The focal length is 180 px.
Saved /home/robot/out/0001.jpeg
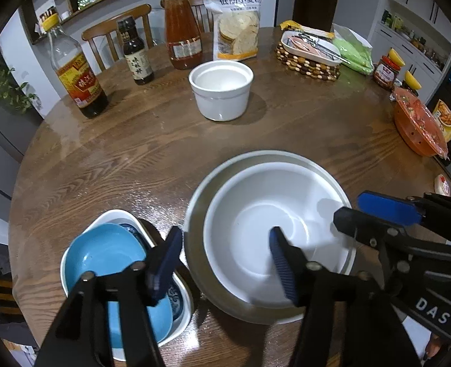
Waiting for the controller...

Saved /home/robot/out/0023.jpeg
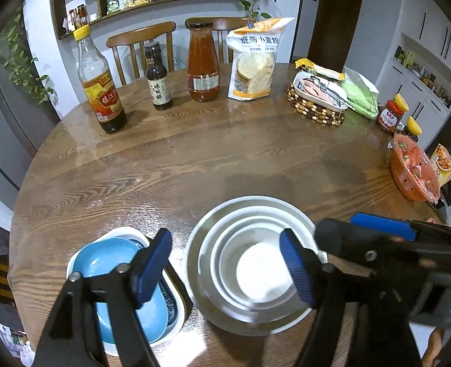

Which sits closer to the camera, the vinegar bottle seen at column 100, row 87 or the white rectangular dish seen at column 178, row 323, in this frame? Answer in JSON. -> {"value": "white rectangular dish"}
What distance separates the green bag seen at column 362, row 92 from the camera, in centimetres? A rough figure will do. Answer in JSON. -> {"value_cm": 36}
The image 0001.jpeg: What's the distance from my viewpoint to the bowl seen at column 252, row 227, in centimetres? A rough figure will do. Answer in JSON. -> {"value_cm": 17}
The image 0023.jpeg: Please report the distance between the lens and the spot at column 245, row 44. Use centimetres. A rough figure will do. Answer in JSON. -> {"value_cm": 29}
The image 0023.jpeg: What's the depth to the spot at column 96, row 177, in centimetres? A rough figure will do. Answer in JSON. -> {"value_cm": 27}
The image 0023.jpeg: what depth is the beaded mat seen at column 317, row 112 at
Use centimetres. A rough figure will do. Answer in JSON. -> {"value_cm": 35}
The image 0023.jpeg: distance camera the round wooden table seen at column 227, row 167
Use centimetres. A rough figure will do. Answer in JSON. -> {"value_cm": 28}
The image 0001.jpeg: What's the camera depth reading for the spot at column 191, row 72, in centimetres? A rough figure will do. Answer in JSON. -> {"value_cm": 21}
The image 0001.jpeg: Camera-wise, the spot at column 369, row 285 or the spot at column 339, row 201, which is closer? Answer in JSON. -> {"value": "spot at column 369, row 285"}
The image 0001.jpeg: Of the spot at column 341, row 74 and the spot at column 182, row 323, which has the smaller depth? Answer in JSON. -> {"value": "spot at column 182, row 323"}
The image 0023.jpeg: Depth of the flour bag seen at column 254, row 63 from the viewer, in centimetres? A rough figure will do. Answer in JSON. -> {"value_cm": 31}
